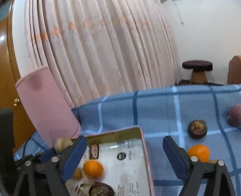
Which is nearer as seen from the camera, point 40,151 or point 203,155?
point 203,155

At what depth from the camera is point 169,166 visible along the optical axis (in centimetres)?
13.3

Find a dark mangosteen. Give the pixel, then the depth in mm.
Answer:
(101, 193), 102 mm

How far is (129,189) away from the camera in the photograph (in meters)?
0.117

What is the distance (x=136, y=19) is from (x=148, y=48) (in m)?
0.493

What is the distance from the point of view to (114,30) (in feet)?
3.430

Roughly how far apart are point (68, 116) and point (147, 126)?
0.218 meters

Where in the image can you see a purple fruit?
(236,117)

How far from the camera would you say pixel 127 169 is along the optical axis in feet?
0.502

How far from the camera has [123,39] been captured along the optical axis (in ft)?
3.704

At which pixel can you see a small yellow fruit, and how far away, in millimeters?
(77, 174), 148 millimeters

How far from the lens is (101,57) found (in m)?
1.057

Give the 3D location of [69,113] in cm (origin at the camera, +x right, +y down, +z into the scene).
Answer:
(-15.1, 4.1, 28.5)

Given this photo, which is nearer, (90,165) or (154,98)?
(90,165)

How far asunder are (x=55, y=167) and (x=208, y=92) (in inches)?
12.00

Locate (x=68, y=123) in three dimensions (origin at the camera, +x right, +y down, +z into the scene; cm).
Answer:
(-14.7, 6.9, 27.0)

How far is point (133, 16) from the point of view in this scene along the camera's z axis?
1.170 meters

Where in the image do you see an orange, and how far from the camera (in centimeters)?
[199, 153], 11.0 centimeters

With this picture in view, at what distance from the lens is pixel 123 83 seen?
1253 mm

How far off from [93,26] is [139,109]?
1.100m

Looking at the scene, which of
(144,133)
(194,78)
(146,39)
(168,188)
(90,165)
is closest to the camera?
(168,188)
